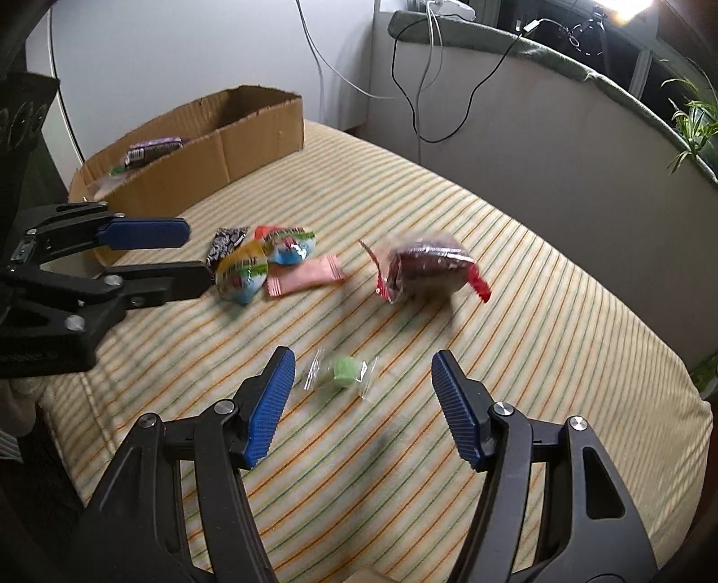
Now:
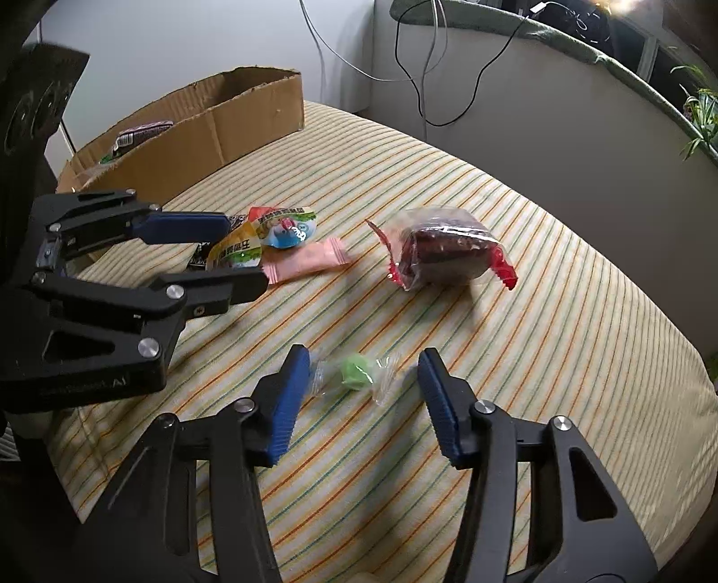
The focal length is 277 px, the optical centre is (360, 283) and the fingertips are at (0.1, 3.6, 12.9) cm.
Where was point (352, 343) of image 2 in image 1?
[345, 347]
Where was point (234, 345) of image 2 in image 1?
[242, 349]
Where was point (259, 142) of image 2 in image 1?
[262, 162]
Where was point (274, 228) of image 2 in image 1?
[278, 246]
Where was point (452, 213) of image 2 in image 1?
[435, 235]
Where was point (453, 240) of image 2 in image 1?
[433, 259]
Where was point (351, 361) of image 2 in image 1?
[344, 361]
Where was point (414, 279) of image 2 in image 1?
[399, 293]
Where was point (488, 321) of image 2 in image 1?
[466, 329]
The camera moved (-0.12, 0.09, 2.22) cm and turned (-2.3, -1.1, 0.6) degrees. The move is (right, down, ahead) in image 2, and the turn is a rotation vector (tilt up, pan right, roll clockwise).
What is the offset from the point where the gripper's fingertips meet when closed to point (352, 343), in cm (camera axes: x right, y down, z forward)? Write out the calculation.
Match in image 1: (345, 347)
Lens distortion: small
Without the rotation = (345, 347) rotated by (2.3, 1.1, -0.6) degrees = (351, 335)
Shift in y = 335 - 343 = -8 px, too small to triangulate
Depth by eye ≈ 13.0 cm
Right of the camera = (x - centre x) × depth / focal length = (352 - 360) × 13.0 / 277 = -0.4 cm
Down from the camera = (y - centre y) × depth / focal length = (343 - 283) × 13.0 / 277 = 2.8 cm
Offset = (right, down, depth) - fingertips = (-0.4, 2.8, 13.0) - (0.1, 3.6, 12.9) = (-0.5, -0.8, 0.1) cm
Between the fingers? yes
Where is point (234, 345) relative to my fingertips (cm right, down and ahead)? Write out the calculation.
Match in image 1: (242, 349)
Lens distortion: small
Without the rotation = (242, 349) rotated by (2.3, 1.1, -0.6) degrees = (250, 338)
Shift in x = 250 - 234 = 16 px
Pixels from centre = 250 - 360 = -110 px
Depth = (focal length × move right - pixels from centre × move ahead) / shift = (277 × (-0.12) - (-110) × 2.22) / 16 = (-33.24 - (-244.2)) / 16 = 210.96 / 16 = 13.2 cm
Right of the camera ≈ -6.6 cm
Down from the camera ≈ 3.2 cm
Offset = (right, down, depth) - fingertips = (-6.6, 3.2, 13.2) - (0.1, 3.6, 12.9) = (-6.7, -0.4, 0.3) cm
Between the fingers? no
